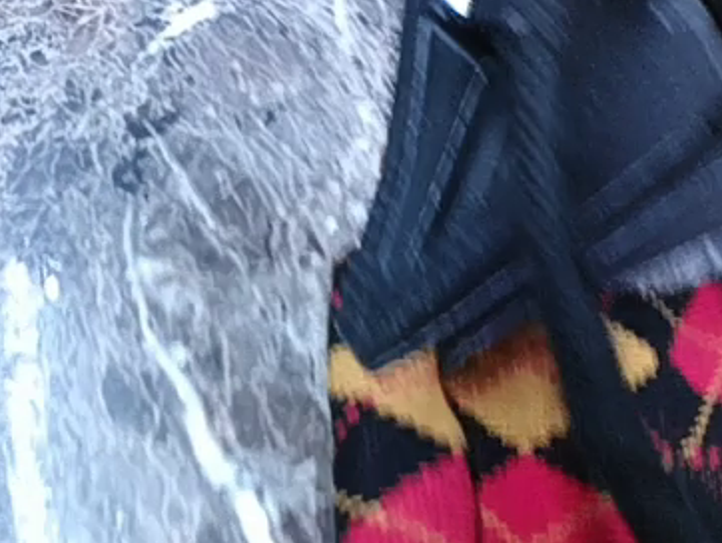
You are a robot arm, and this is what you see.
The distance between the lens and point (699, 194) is 9.9 cm.
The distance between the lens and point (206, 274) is 14.4 cm.
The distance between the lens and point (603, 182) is 9.3 cm.
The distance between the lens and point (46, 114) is 16.1 cm.
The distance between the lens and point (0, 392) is 12.5 cm.
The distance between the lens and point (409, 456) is 10.8 cm.
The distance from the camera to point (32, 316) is 13.4 cm.
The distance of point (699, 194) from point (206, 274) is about 9.9 cm.
